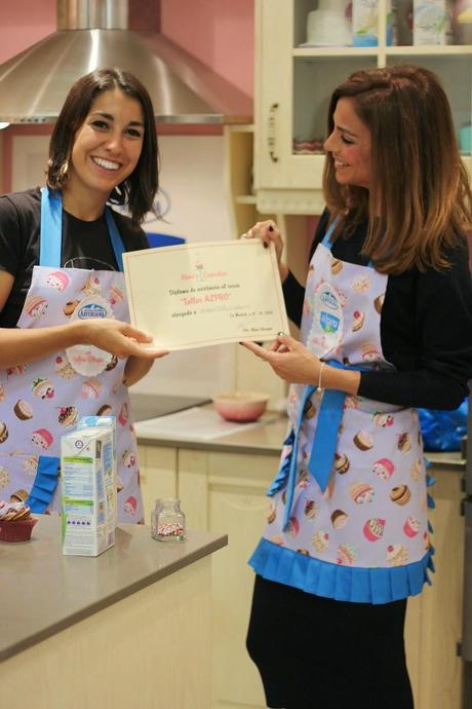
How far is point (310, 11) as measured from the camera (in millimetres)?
3160

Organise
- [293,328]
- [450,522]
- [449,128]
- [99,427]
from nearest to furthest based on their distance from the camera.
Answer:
[99,427]
[449,128]
[450,522]
[293,328]

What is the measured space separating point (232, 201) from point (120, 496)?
1.30m

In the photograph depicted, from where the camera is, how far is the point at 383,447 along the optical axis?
92.0 inches

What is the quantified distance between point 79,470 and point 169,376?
2.07 meters

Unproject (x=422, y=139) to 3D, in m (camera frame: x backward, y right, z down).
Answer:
(-2.23, 0.35, -0.40)

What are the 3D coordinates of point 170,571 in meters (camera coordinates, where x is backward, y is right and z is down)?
(-1.70, -0.09, 0.31)

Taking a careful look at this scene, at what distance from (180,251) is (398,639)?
880 millimetres

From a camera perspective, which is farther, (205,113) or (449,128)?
(205,113)

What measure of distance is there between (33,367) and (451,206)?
841 mm

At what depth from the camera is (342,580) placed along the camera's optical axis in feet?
7.64

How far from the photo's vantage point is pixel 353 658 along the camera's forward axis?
2371 millimetres

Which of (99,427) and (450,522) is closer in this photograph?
(99,427)

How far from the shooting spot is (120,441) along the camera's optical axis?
7.66ft

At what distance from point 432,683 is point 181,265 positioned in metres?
1.33

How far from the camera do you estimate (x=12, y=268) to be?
2217mm

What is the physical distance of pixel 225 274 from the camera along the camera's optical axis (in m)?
2.30

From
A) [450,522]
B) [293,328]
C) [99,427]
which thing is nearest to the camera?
[99,427]

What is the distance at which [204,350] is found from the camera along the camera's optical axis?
371 cm

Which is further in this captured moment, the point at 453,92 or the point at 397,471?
the point at 453,92

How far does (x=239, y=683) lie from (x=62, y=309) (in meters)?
1.30

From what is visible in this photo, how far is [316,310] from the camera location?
2387 mm

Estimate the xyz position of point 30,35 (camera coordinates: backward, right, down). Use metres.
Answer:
(-3.84, -0.66, -1.02)
